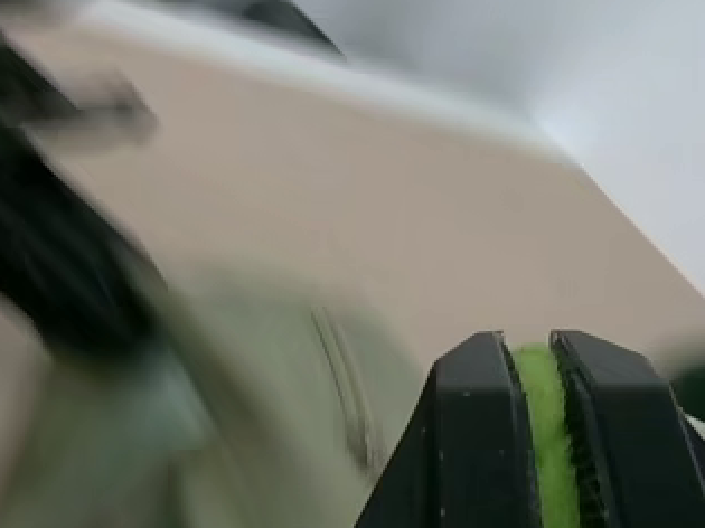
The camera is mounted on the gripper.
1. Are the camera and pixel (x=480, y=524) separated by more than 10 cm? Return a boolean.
False
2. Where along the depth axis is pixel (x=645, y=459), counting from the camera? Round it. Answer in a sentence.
Along the camera's viewing axis, pixel (x=645, y=459) is 7 cm out.
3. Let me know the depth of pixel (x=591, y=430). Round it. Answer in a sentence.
The z-distance from the camera to pixel (x=591, y=430) is 7 cm.
